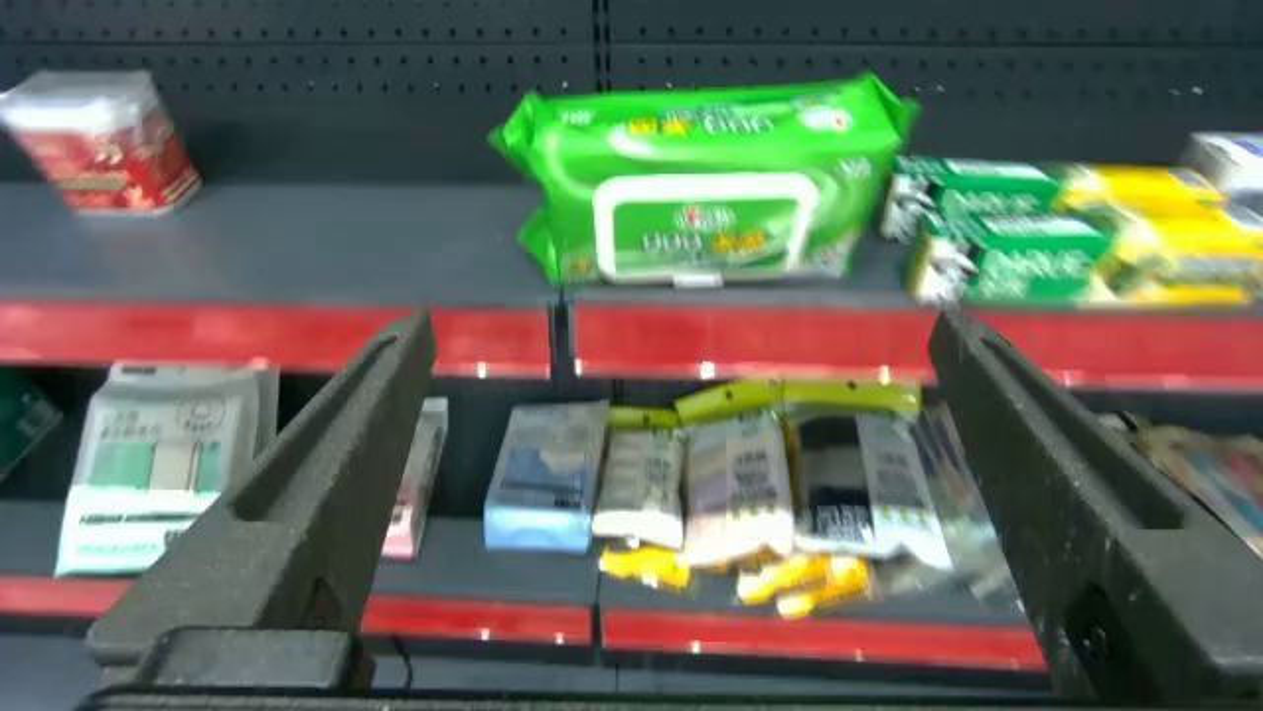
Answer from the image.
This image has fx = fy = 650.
Q1. Can you tell me if the green wipes pack at <713, 184> is too wide for a gripper that opens to 50 mm? True or false?
A1. True.

Q2. Consider the red-and-white package at <85, 117>. Is the green wipes pack at <713, 184> to its right or its left in the image?
A2. Right.

